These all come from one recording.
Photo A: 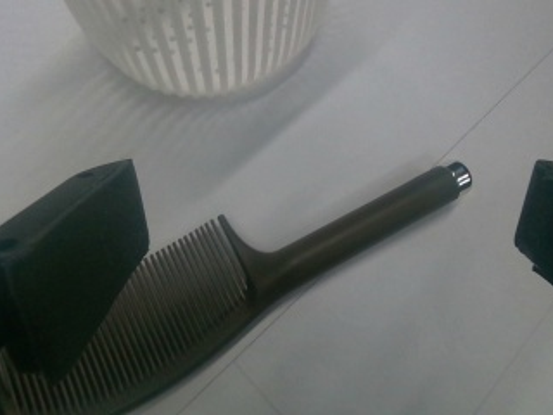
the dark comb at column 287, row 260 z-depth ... 160 millimetres
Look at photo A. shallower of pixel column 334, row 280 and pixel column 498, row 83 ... pixel column 334, row 280
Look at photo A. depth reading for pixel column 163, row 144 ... 184 millimetres
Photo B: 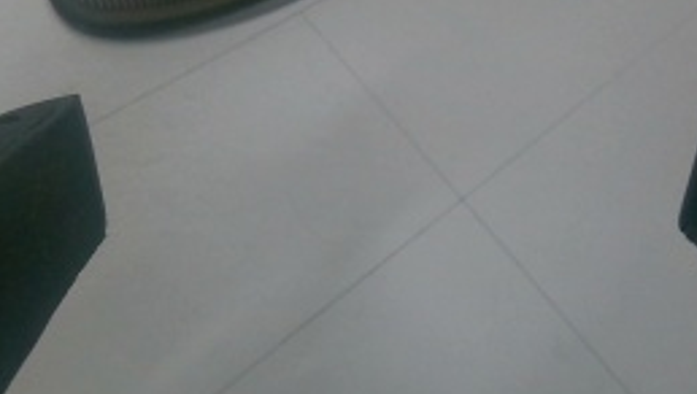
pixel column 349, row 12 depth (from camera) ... 222 millimetres
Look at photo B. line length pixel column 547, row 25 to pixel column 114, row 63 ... 166 millimetres
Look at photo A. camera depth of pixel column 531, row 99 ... 214 millimetres
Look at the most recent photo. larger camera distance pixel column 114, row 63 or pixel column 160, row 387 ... pixel column 114, row 63
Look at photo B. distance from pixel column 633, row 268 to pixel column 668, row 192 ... 36 millimetres
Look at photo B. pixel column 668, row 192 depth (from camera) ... 217 millimetres
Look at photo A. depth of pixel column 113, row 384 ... 149 millimetres
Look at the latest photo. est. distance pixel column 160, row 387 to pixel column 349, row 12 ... 146 millimetres
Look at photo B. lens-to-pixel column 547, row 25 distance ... 235 millimetres
